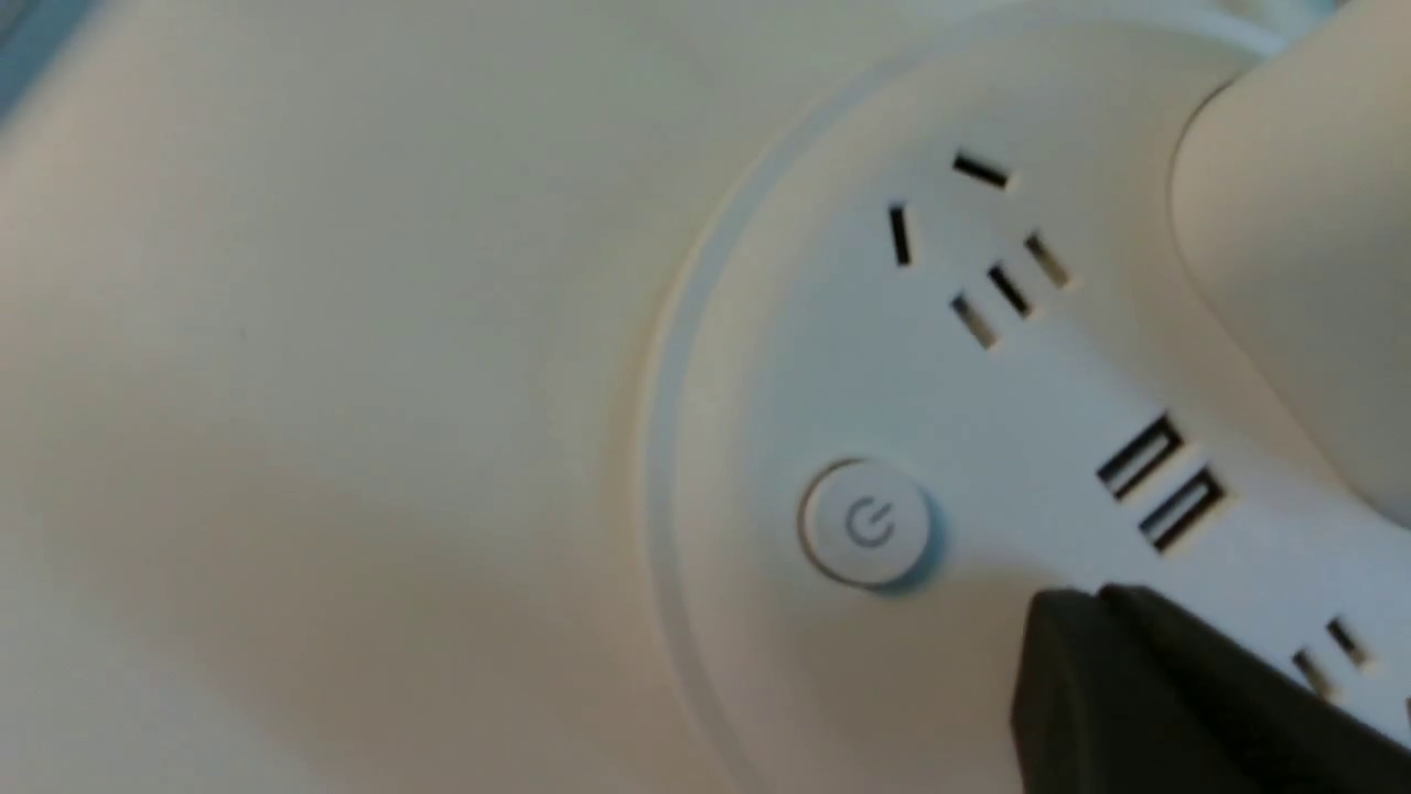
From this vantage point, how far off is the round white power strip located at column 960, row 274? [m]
0.125 meters
